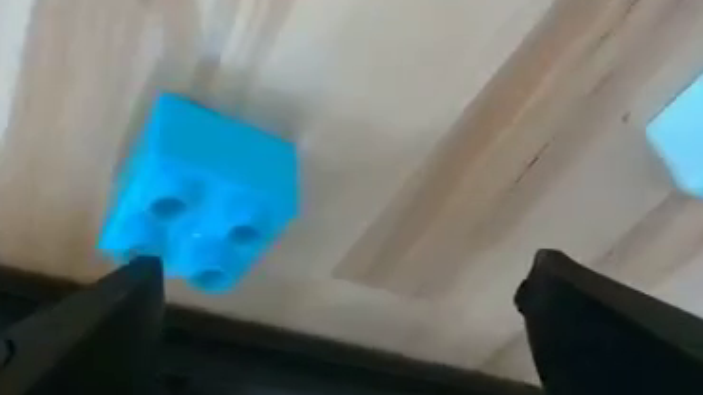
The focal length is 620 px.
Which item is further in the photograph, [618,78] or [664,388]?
[618,78]

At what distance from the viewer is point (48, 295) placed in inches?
6.25

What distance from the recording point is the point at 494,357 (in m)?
0.217

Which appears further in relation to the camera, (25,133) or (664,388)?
(25,133)

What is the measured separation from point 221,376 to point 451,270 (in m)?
0.071

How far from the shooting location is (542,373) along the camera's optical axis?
0.103 metres

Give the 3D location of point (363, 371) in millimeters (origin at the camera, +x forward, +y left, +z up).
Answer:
(198, -3, -55)

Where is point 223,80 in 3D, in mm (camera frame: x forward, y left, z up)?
(121, 26, 24)

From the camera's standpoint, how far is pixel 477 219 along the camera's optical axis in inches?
6.33

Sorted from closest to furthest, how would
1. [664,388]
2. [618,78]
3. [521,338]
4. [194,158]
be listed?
[664,388], [194,158], [618,78], [521,338]

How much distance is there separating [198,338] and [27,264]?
5.1 centimetres

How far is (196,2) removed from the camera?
10.8 centimetres

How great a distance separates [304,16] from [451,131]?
0.144ft

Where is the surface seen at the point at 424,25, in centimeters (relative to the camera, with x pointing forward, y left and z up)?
(11.7, -1.3, 3.2)

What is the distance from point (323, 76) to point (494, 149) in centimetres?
4.5

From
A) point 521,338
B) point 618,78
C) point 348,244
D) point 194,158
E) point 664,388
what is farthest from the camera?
point 521,338

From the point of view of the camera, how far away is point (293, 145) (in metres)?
0.136

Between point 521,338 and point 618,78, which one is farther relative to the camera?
point 521,338

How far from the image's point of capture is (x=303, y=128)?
13.2cm

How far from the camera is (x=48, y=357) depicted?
6.6 cm

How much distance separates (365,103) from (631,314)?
6.6 cm

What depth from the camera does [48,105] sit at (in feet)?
0.396

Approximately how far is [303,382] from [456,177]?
8.1 centimetres
